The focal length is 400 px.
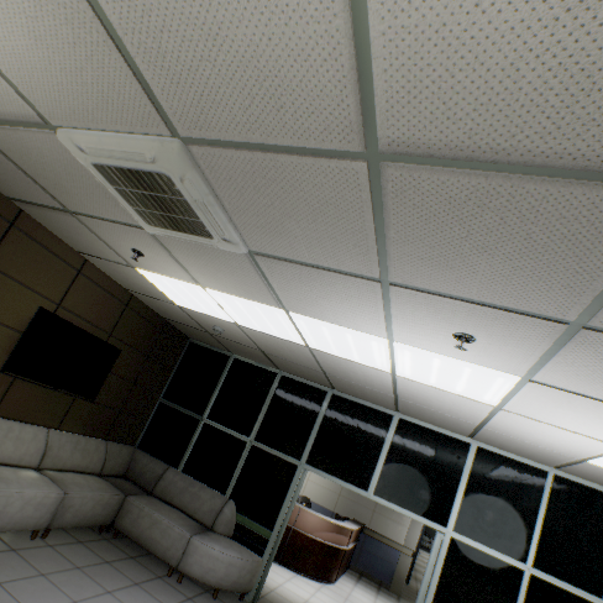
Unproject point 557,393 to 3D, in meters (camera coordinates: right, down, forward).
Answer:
(1.87, 0.70, 3.04)

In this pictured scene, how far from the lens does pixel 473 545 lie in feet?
16.5

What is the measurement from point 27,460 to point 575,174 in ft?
19.0

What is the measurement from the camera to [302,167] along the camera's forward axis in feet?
6.13

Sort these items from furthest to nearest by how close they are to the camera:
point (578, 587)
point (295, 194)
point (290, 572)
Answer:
point (290, 572) → point (578, 587) → point (295, 194)

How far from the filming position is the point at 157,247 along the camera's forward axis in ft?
11.7

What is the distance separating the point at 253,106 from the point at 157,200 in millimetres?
1209

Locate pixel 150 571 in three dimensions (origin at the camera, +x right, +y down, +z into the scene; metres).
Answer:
(-1.98, 3.54, 4.72)

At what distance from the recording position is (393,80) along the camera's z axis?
4.43 ft

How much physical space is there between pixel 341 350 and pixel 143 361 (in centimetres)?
383

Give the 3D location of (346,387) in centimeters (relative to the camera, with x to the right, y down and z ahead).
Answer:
(64, 128, 578)

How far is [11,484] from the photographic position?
3.82 m

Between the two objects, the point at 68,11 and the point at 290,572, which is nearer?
the point at 68,11

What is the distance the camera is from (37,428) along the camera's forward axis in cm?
469

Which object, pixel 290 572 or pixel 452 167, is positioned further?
pixel 290 572

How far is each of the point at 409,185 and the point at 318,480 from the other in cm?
1117

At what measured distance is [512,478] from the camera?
17.4 feet

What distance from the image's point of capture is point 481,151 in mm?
1462

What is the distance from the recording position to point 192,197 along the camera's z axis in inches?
93.4

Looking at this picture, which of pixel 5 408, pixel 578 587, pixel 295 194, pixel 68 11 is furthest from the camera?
pixel 578 587

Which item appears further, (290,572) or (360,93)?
(290,572)

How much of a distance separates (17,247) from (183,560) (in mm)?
4377

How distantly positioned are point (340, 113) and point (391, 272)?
3.55ft
